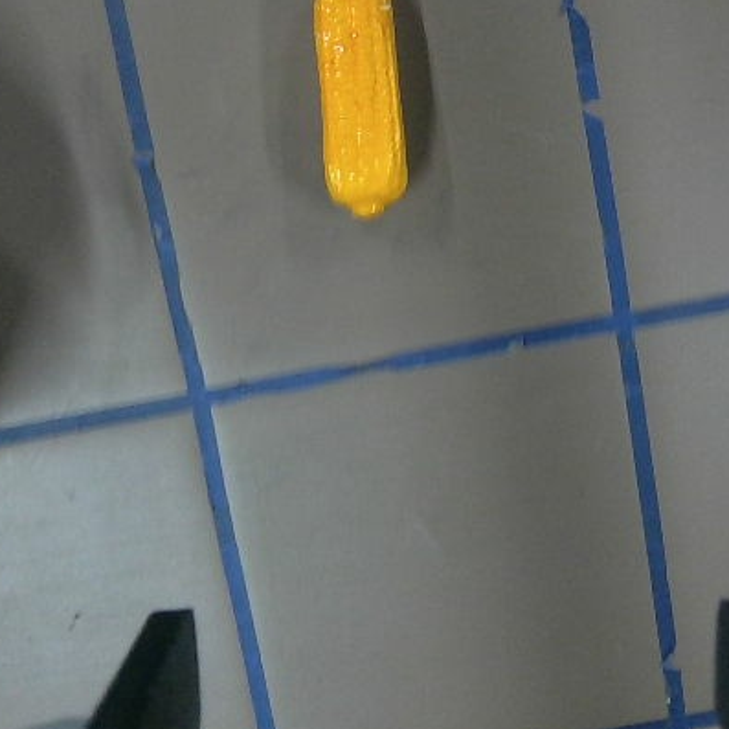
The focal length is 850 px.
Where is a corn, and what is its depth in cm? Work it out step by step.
Position in the image: (366, 160)
Opposite edges: (320, 77), (397, 70)
Size in pixels = sqrt((397 - 320)^2 + (77 - 70)^2) = 77 px
Actual size ≈ 3.7 cm
Depth = focal length * actual size / size in pixels = 850 * 3.7 / 77 = 40.8 cm
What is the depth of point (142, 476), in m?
0.468
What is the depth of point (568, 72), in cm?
44.3
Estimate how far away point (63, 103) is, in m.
0.443
